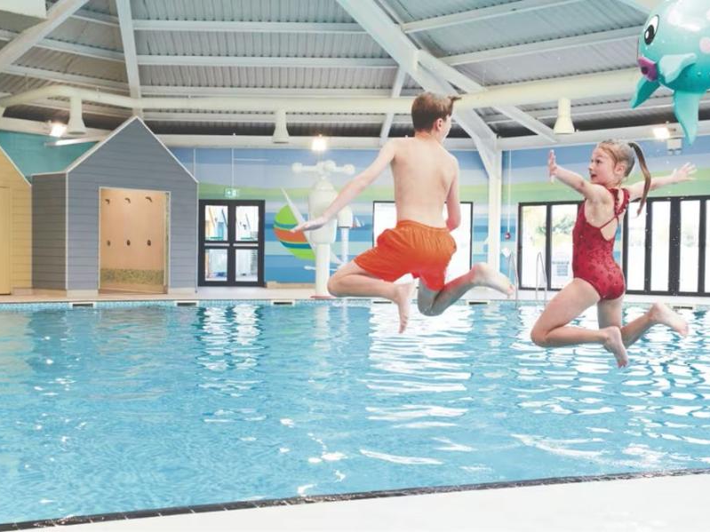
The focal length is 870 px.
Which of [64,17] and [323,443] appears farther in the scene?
[64,17]

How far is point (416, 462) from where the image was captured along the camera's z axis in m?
6.31

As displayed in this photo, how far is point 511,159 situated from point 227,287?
8.11 meters

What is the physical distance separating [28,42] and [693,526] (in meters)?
15.4

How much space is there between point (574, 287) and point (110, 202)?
19.8 m

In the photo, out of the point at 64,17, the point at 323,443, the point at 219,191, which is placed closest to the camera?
the point at 323,443

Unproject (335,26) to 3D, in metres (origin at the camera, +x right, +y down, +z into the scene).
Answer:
(-0.39, -4.78, 17.38)

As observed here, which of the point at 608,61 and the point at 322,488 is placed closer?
the point at 322,488

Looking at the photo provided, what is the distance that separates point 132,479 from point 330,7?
1297cm

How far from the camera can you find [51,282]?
18622mm

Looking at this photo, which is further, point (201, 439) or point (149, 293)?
point (149, 293)

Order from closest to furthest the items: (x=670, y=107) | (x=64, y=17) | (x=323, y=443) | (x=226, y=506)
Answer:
(x=226, y=506), (x=323, y=443), (x=64, y=17), (x=670, y=107)

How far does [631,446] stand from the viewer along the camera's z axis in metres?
6.78

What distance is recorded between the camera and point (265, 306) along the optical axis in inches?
704

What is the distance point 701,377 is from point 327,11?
10622 millimetres

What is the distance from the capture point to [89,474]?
234 inches

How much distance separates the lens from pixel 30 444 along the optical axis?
6746mm

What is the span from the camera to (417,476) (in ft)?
19.7

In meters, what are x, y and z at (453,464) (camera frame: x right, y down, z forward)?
(0.71, 1.43, 6.30)

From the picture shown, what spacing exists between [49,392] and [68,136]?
38.9 ft

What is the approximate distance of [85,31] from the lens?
57.8 feet

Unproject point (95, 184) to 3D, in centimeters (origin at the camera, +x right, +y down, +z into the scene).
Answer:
(-550, -173, 1858)

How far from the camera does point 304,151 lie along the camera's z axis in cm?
2271
